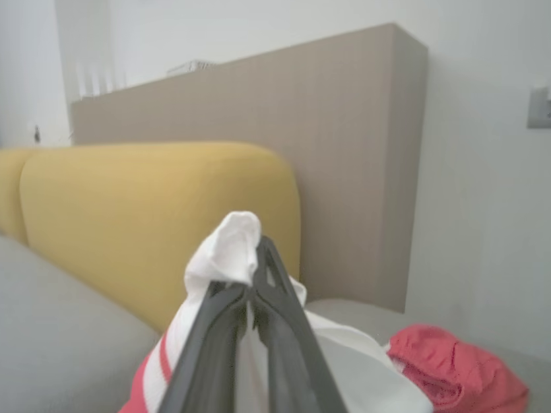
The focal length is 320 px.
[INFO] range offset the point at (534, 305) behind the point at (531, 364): 28.0 cm
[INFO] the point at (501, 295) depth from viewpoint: 77.5 cm
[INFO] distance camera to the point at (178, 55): 135.6 cm
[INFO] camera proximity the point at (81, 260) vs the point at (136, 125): the point at (81, 260)
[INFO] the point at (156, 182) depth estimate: 60.2 cm
